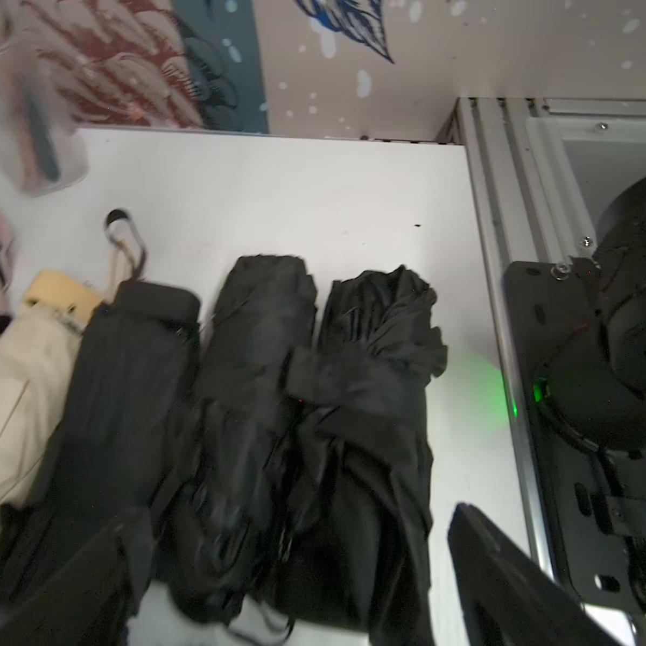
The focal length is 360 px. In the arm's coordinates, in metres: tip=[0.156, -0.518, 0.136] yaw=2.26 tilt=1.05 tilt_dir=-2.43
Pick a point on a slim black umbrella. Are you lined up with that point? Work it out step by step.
Slim black umbrella: pixel (351, 573)
Where the gripper would land if lowered vertically: (308, 539)
Gap right in the picture: about 0.017 m
Gap up in the picture: about -0.011 m
Picture right, in the arm's axes = (cos(yaw), sin(yaw)) = (cos(2.26), sin(2.26)) = (-0.636, 0.772)
Picture up, in the arm's axes = (-sin(yaw), cos(yaw)) = (-0.772, -0.636)
Move = gap right * picture right + gap up * picture up = 0.017 * (-0.636, 0.772) + (-0.011) * (-0.772, -0.636) = (-0.002, 0.020) m
Goal = tip + move = (0.156, -0.518) + (-0.002, 0.020) = (0.154, -0.498) m
Distance to move = sqrt((-0.002)^2 + 0.020^2) = 0.02010 m
Lined up (within 0.02 m)? 0.02010 >= 0.02, so no
